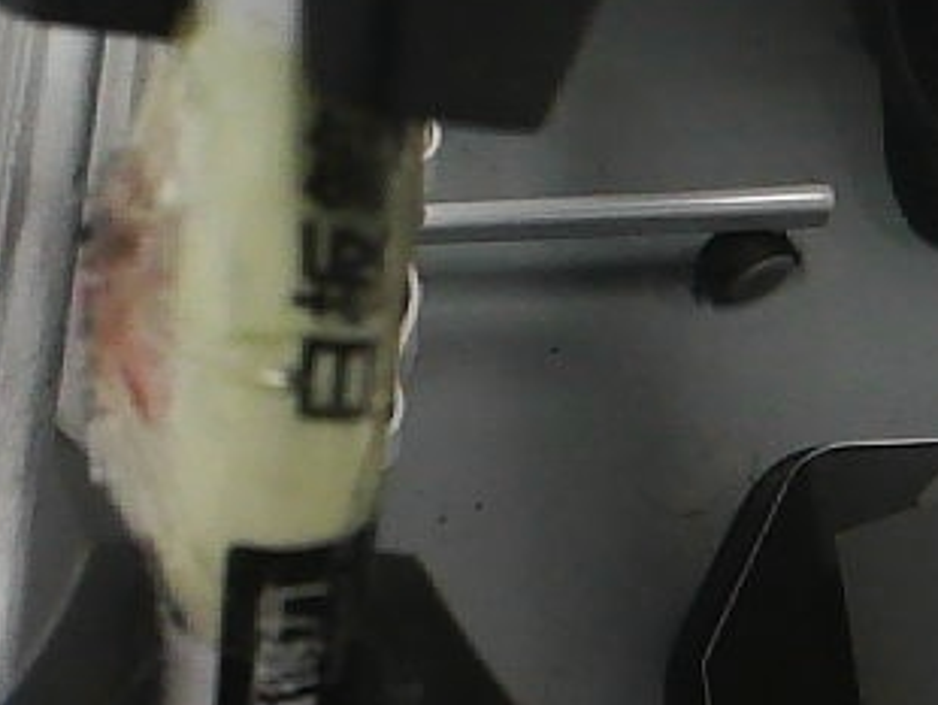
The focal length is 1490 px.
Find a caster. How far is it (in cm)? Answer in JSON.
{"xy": [754, 261], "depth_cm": 109.8}
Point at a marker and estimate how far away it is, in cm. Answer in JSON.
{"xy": [273, 600], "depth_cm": 9.5}
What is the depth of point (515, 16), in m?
0.09
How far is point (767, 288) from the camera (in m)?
1.09
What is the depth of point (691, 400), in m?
1.06
